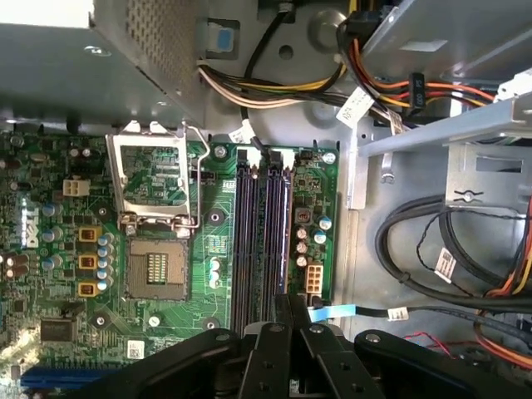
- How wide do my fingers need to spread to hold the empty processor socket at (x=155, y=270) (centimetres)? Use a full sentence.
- The width across the empty processor socket at (x=155, y=270) works out to 4.0 cm.
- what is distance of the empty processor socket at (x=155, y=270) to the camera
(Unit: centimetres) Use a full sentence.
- The empty processor socket at (x=155, y=270) appears at a camera distance of 22.0 cm.
